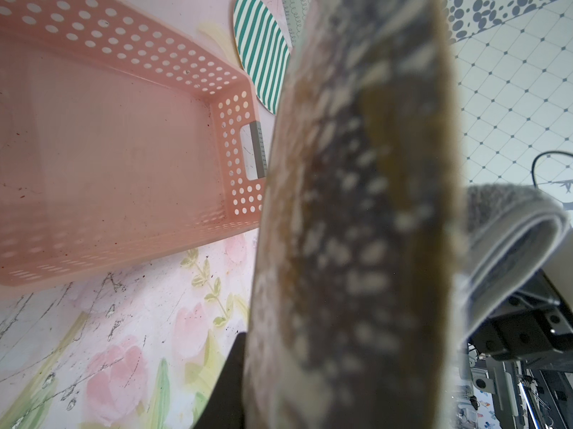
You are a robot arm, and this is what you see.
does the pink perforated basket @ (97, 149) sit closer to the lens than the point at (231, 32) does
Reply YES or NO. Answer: YES.
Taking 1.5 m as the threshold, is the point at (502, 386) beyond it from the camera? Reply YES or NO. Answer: NO.
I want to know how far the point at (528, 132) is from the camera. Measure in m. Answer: About 0.595 m from the camera.
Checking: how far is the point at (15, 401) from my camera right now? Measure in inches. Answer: About 6.9 in.
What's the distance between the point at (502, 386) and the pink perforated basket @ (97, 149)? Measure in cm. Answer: Approximately 95.7 cm.
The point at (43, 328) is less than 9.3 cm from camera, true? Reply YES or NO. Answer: NO.
